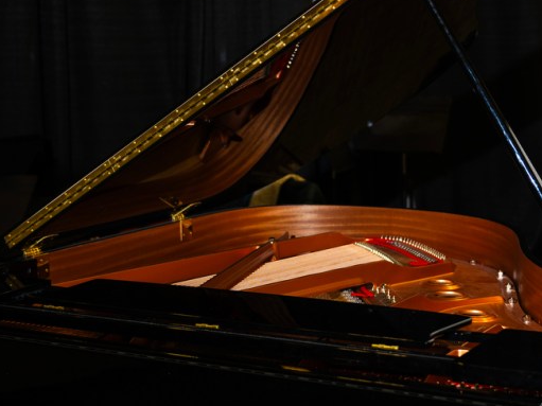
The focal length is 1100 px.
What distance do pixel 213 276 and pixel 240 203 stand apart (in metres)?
2.57

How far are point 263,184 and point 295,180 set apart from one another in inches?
81.2

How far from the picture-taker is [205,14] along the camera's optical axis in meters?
5.23

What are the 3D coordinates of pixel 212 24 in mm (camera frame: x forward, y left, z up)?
(5252, 274, 843)

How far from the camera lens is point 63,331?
1905 mm

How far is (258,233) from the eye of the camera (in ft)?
9.89

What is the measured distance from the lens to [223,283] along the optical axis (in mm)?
2481

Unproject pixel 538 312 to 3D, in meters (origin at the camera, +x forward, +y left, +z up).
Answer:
(2.22, -0.55, -0.22)

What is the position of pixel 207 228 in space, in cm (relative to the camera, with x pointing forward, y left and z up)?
(289, 16, -7)

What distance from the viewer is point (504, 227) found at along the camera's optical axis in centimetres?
269

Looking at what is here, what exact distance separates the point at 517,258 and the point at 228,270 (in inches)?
26.1

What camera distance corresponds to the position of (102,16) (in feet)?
16.4

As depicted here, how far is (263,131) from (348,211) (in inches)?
22.2

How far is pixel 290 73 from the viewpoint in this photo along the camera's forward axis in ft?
7.81

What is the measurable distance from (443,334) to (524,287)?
2.34 ft

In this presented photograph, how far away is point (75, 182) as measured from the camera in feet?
7.16

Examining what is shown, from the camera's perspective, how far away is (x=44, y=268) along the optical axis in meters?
2.38
